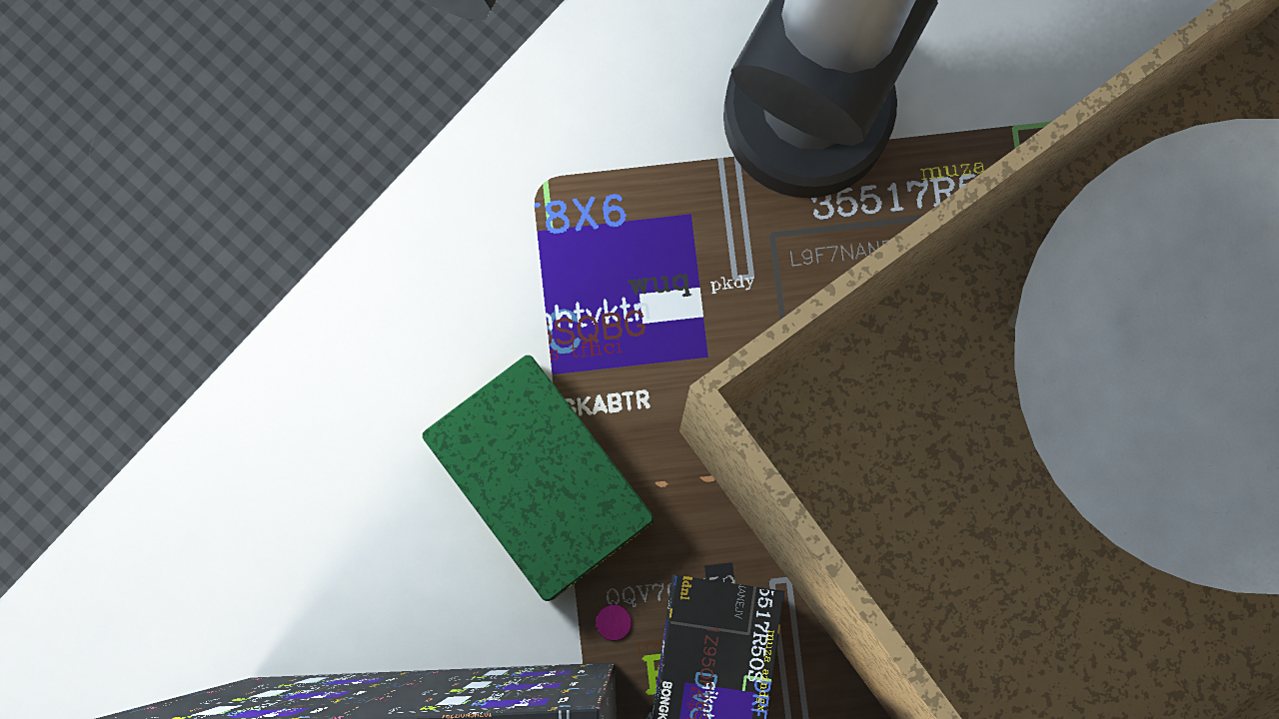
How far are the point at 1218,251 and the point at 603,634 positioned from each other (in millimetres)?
371

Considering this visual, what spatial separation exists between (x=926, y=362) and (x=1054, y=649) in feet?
0.546

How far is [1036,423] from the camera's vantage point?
0.814 m

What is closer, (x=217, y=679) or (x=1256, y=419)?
(x=1256, y=419)

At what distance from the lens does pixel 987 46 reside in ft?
3.049

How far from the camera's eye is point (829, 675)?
88.5cm

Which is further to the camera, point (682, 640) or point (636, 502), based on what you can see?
point (636, 502)

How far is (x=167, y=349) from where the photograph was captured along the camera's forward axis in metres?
1.679

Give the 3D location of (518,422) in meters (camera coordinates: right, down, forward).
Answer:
(-0.064, 0.033, 0.872)

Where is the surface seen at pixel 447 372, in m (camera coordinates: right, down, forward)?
(-0.105, 0.007, 0.907)

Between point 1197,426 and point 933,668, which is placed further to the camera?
point 933,668

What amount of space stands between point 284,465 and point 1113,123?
0.473 m

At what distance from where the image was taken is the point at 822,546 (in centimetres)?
67.5

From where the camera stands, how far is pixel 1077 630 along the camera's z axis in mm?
884

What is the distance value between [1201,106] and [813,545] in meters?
0.406

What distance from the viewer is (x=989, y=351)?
0.904 metres

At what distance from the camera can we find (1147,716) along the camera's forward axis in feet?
2.883

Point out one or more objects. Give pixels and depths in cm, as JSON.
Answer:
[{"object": "sponge", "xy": [538, 477], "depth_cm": 86.9}]
